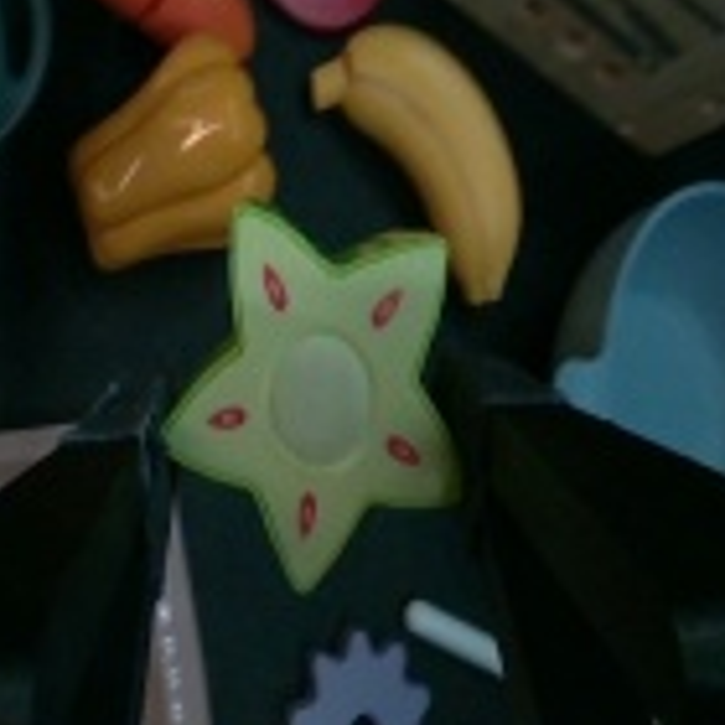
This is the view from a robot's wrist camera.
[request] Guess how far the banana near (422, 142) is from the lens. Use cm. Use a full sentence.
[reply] The range from the camera to the banana near (422, 142) is 30.0 centimeters.
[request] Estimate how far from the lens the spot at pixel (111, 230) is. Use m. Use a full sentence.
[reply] The spot at pixel (111, 230) appears at a camera distance of 0.235 meters.
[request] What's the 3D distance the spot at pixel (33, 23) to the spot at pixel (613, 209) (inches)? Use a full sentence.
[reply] distance from the spot at pixel (33, 23) to the spot at pixel (613, 209) is roughly 10.0 inches
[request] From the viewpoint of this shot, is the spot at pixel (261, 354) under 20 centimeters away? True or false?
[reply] True.
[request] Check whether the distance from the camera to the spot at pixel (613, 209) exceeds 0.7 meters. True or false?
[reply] False.
